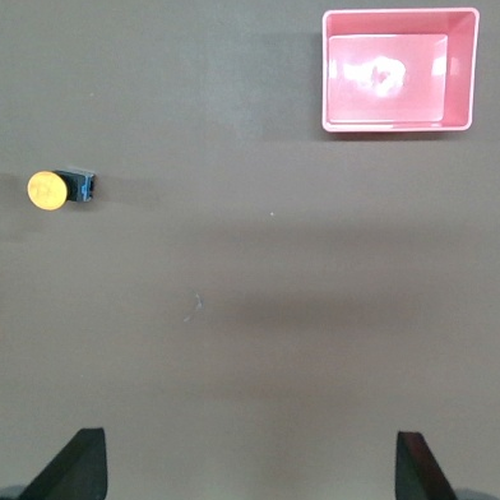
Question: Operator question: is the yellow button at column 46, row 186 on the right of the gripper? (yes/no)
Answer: No

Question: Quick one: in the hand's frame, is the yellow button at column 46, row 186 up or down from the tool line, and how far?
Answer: Up 9.9 centimetres

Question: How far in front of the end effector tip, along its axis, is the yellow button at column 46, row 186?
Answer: 34.7 centimetres

